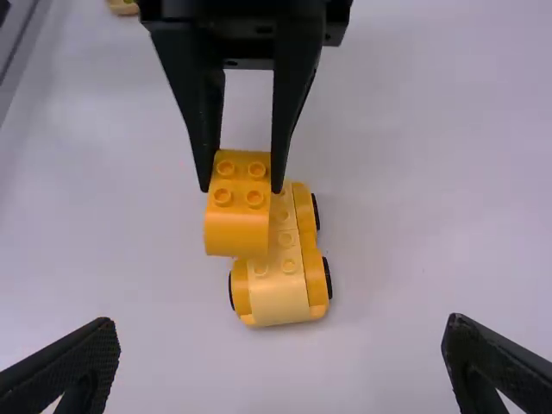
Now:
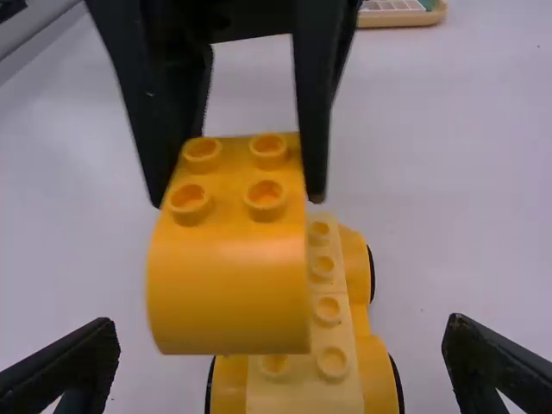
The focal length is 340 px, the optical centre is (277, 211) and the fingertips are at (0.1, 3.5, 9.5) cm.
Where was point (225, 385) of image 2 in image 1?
[237, 280]
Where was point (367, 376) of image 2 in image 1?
[309, 270]
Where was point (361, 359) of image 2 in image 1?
[305, 262]
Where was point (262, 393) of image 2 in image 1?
[256, 284]
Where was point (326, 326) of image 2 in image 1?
[285, 248]
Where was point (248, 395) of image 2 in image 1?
[249, 285]
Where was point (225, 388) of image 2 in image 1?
[238, 282]
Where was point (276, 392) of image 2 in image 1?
[262, 283]
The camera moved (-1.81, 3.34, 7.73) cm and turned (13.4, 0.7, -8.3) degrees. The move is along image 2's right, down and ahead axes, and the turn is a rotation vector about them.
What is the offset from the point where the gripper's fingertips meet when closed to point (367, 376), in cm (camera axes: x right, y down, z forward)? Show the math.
Same point in image 1: (309, 270)
Lens distortion: small
Without the rotation = (309, 270) rotated by (-13.4, -0.7, 8.3) degrees = (291, 361)
Shift in x = 291 − 367 = -76 px
Pixels from centre = 291 − 277 = 14 px
Depth = (focal length × move right − pixels from centre × move ahead) / shift = (340 × (-1.81) − 14 × 7.73) / (-76) = (-615.4 − 108.22) / (-76) = -723.62 / (-76) = 9.5 cm
Right of the camera = (x − centre x) × depth / focal length = (367 − 277) × 9.5 / 340 = 2.5 cm
Down from the camera = (y − centre y) × depth / focal length = (376 − 211) × 9.5 / 340 = 4.6 cm
From the fingertips = (right, down, depth) − fingertips = (2.5, 4.6, 9.5) − (0.1, 3.5, 9.5) = (2.4, 1.1, 0.0) cm
Between the fingers? maybe
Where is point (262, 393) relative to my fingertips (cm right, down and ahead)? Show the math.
Same point in image 1: (256, 284)
Lens distortion: small
Without the rotation = (256, 284) rotated by (-13.4, -0.7, 8.3) degrees = (233, 369)
Shift in x = 233 − 262 = -29 px
Pixels from centre = 233 − 277 = -44 px
Depth = (focal length × move right − pixels from centre × move ahead) / shift = (340 × (-1.81) − (-44) × 7.73) / (-29) = (-615.4 − (-340.12)) / (-29) = -275.28 / (-29) = 9.5 cm
Right of the camera = (x − centre x) × depth / focal length = (262 − 277) × 9.5 / 340 = -0.4 cm
Down from the camera = (y − centre y) × depth / focal length = (393 − 211) × 9.5 / 340 = 5.1 cm
From the fingertips = (right, down, depth) − fingertips = (-0.4, 5.1, 9.5) − (0.1, 3.5, 9.5) = (-0.5, 1.6, 0.0) cm
Between the fingers? maybe
